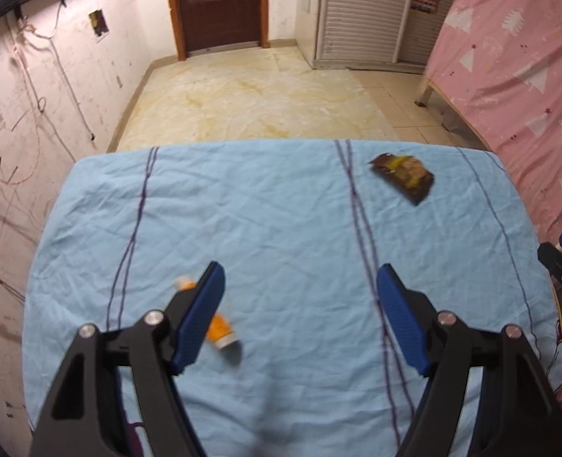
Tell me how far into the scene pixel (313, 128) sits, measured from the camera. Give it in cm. It's 137.9cm away.
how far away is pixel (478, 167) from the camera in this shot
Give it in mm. The camera is 238mm from pixel (478, 167).
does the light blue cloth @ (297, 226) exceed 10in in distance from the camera no
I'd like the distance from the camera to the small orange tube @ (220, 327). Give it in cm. Close to 15.3cm.
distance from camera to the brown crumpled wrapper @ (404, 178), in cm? I'd say 21.5cm.
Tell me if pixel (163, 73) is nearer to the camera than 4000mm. yes
